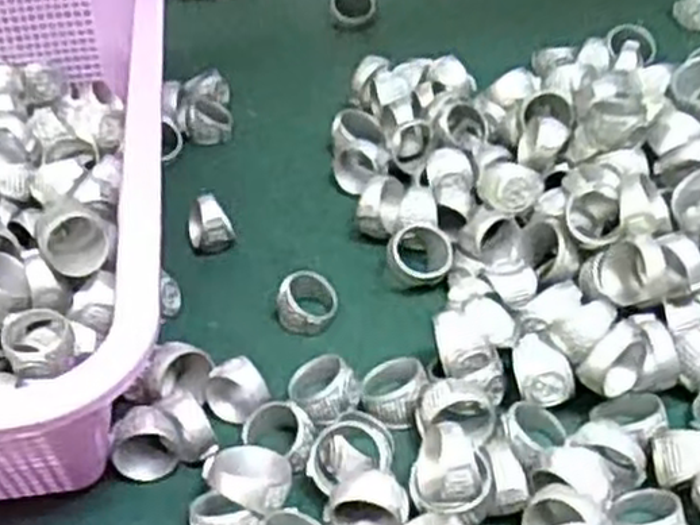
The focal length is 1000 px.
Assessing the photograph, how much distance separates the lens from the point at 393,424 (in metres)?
0.36

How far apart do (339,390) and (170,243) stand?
127 mm

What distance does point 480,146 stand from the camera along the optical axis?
463mm

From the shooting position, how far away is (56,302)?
37.6 cm

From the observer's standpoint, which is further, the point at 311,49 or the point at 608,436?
the point at 311,49

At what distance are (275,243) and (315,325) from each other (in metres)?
0.06

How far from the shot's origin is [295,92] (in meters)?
0.54

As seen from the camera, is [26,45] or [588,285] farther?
[26,45]

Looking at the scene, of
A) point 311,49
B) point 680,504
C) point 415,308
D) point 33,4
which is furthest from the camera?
point 311,49

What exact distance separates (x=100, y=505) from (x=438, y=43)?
33.7 centimetres

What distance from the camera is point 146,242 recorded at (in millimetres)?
330

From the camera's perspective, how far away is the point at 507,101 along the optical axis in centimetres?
46.4

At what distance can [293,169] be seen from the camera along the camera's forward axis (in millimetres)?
484

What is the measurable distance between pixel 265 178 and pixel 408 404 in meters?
0.17

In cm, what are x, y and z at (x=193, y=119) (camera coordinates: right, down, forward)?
(-7.8, -7.2, 50.0)

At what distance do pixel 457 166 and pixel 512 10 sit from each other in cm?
20.4

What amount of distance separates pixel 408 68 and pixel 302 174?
8.1 centimetres

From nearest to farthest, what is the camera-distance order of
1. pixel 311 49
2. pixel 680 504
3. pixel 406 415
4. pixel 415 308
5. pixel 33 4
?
pixel 680 504 → pixel 406 415 → pixel 415 308 → pixel 33 4 → pixel 311 49

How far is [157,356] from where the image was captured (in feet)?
1.20

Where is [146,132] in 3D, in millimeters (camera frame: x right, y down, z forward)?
(-76, -49, 375)

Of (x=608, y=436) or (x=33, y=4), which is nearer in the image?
(x=608, y=436)

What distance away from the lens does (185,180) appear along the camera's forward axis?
484 millimetres

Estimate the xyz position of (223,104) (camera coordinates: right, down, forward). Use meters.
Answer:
(-0.066, -0.082, 0.519)
